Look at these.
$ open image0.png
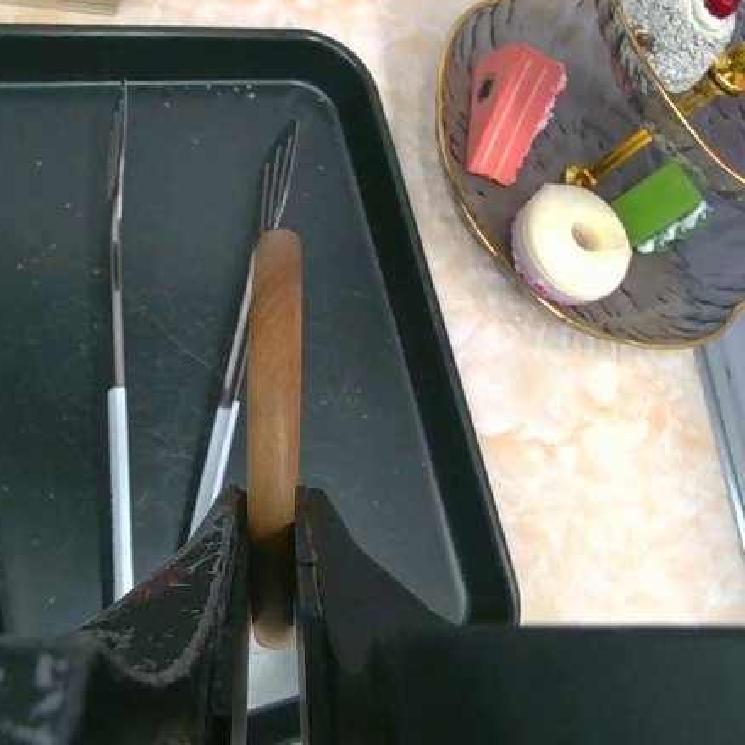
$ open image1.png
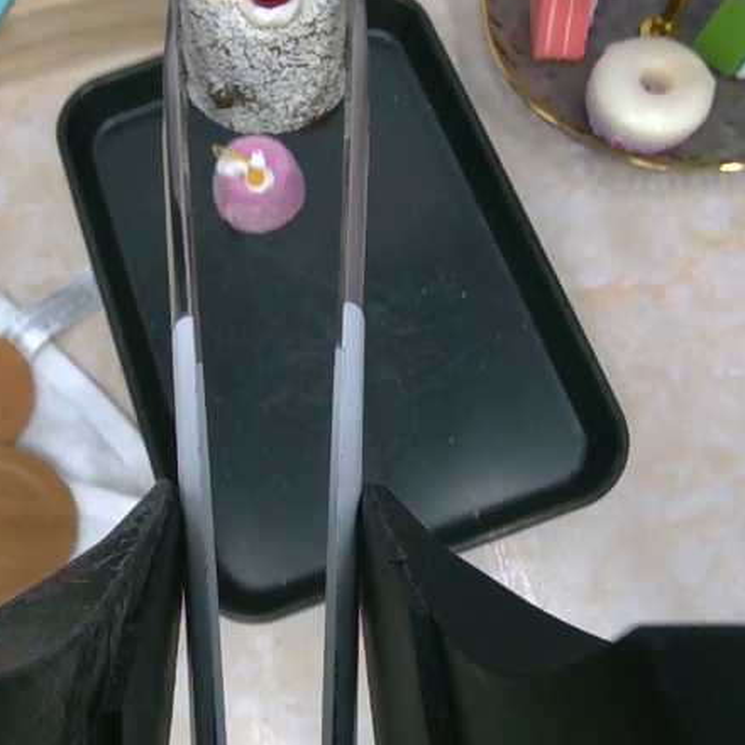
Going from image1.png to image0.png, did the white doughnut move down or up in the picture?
down
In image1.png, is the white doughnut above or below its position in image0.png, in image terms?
above
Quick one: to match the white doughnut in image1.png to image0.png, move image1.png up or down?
down
